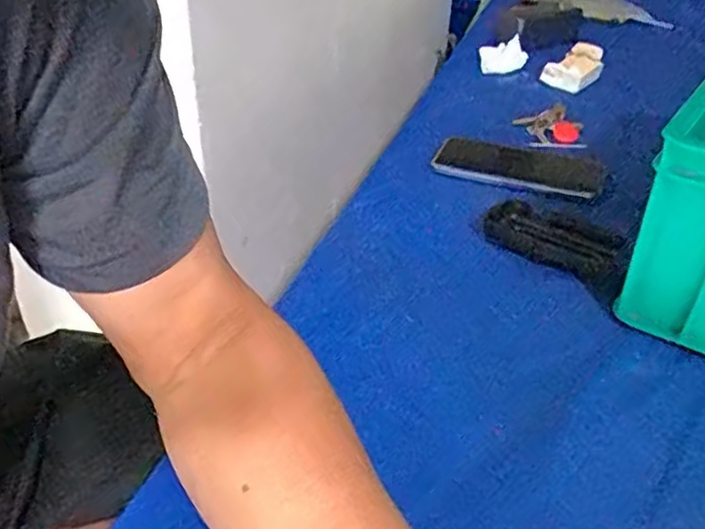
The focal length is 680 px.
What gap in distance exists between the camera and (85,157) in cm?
26.8

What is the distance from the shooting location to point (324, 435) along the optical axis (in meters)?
0.321

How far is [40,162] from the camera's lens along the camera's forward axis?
264mm

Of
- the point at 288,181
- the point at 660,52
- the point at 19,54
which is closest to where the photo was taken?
the point at 19,54

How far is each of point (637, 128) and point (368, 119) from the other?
598 millimetres

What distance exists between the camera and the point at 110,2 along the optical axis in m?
0.248

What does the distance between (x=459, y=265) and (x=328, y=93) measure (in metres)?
1.028

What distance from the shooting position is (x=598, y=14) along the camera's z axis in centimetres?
124.8

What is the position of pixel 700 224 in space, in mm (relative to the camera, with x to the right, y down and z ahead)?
(221, -25, 430)

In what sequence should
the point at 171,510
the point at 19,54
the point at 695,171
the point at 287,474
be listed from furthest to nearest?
1. the point at 695,171
2. the point at 171,510
3. the point at 287,474
4. the point at 19,54

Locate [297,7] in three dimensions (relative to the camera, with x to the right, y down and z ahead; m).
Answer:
(-0.124, -0.582, 1.539)

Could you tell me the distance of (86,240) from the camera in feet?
0.941

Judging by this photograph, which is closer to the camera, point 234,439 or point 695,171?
point 234,439

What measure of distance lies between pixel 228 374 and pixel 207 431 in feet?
0.097

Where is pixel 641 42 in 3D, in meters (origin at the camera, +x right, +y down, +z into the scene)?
(0.504, -0.388, 1.185)

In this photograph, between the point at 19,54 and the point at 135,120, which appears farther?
the point at 135,120

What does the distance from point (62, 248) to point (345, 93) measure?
1330mm

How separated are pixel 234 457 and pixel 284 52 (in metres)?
1.357

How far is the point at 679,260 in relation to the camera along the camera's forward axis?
453 millimetres

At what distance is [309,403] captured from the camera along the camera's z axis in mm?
335

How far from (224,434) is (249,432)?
0.54 inches

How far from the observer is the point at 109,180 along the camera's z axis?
0.908ft
